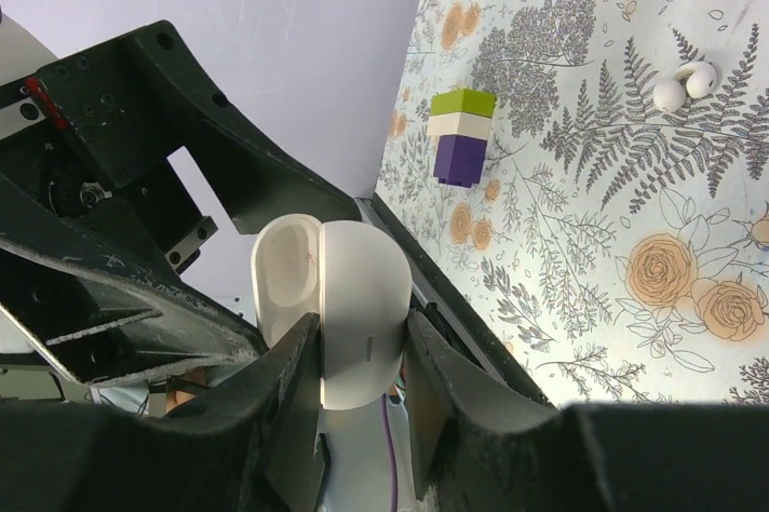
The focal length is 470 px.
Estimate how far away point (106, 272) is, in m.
0.139
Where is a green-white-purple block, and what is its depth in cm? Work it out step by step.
Pixel: (460, 150)
Edge pixels: (455, 185), (464, 136)
Size in pixels = √((464 − 455)² + (185 − 136)²) = 50 px
Actual size ≈ 4.3 cm
Distance = focal length × actual size ÷ size in pixels = 470 × 4.3 ÷ 50 = 40.4 cm
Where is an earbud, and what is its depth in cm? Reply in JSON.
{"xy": [696, 70], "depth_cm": 22.9}
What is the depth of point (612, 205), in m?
0.278
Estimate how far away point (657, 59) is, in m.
0.256
